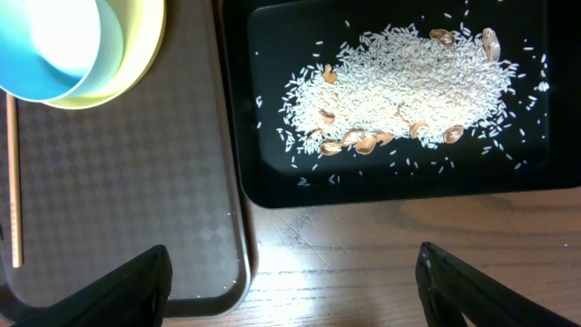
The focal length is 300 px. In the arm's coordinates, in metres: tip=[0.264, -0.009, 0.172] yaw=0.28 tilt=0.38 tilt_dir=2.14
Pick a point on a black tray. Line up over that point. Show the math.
Black tray: at (270, 27)
Going straight down, the gripper lands at: (311, 186)
Offset right in the image ≈ -0.037 m
Offset up in the image ≈ 0.146 m
Image right, in the arm's axes = (cos(yaw), sin(yaw)) = (cos(0.28), sin(0.28)) = (0.961, 0.276)
Image up, in the arm's axes = (-sin(yaw), cos(yaw)) = (-0.276, 0.961)
Move = offset right × image right + offset up × image up = -0.037 × (0.961, 0.276) + 0.146 × (-0.276, 0.961) = (-0.076, 0.130) m
New position = tip + move = (0.264, -0.009) + (-0.076, 0.130) = (0.188, 0.121) m
Distance to move = √((-0.076)² + 0.130²) = 0.151 m
Lined up before moving (within 0.02 m)? 0.151 ≥ 0.02, so no
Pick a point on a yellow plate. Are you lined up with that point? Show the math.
Yellow plate: at (140, 13)
Going straight down, the gripper lands at: (311, 186)
Offset right in the image ≈ -0.160 m
Offset up in the image ≈ 0.161 m
Image right, in the arm's axes = (cos(yaw), sin(yaw)) = (cos(0.28), sin(0.28)) = (0.961, 0.276)
Image up, in the arm's axes = (-sin(yaw), cos(yaw)) = (-0.276, 0.961)
Move = offset right × image right + offset up × image up = -0.160 × (0.961, 0.276) + 0.161 × (-0.276, 0.961) = (-0.198, 0.111) m
New position = tip + move = (0.264, -0.009) + (-0.198, 0.111) = (0.066, 0.102) m
Distance to move = √((-0.198)² + 0.111²) = 0.227 m
Lined up (within 0.02 m)? 0.227 ≥ 0.02, so no
